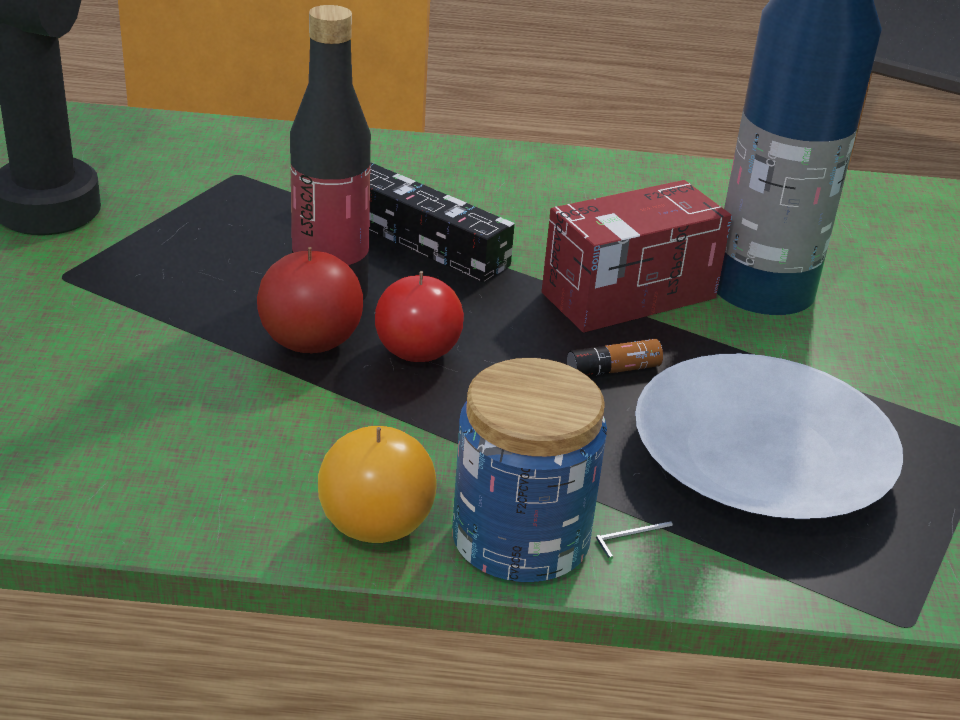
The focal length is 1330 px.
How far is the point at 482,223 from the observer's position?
1.090 meters

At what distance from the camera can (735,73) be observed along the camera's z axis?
3395mm

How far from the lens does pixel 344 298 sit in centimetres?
96.1

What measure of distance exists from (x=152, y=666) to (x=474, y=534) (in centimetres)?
100.7

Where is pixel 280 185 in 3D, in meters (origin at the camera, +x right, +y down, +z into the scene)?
(-0.182, -0.159, 1.211)

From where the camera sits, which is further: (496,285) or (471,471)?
(496,285)

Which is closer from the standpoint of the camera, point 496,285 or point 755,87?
point 755,87

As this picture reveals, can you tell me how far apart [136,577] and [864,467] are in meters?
0.484

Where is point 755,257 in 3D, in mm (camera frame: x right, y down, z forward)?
(219, -82, 1058)

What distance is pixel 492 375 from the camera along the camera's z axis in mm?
792

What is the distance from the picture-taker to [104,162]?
122.5 centimetres

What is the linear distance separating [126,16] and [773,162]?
1.431 metres

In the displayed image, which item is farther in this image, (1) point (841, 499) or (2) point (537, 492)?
(1) point (841, 499)

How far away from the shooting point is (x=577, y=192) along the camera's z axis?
48.69 inches

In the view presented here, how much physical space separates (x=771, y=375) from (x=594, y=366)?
5.14 inches

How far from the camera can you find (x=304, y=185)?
0.987 metres

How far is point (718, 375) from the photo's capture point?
0.976 m
